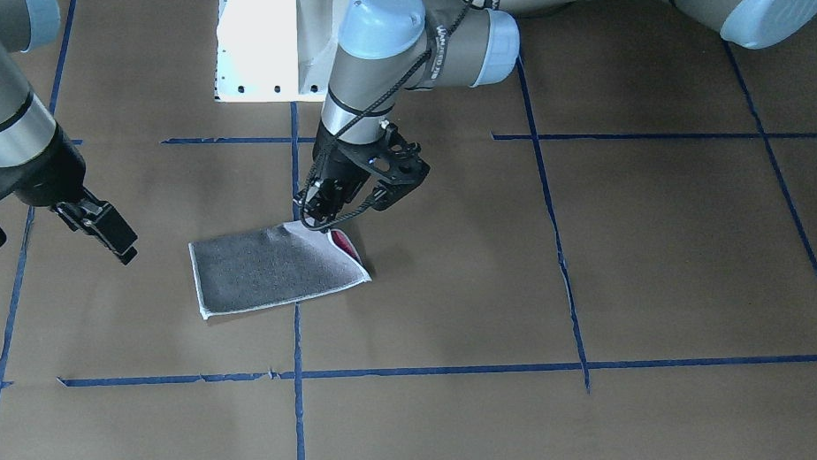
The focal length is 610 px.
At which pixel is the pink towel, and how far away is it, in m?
(286, 262), 0.889 m
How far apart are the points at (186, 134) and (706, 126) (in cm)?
88.2
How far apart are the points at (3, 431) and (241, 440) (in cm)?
30.6
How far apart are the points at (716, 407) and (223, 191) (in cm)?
77.7
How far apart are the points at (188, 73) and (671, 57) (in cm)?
86.7
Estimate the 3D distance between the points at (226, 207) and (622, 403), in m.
0.637
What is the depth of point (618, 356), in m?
0.864
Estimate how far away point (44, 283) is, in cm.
87.5
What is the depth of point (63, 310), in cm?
85.3
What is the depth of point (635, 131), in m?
1.032
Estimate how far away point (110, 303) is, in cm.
86.3
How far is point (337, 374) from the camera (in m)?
0.838
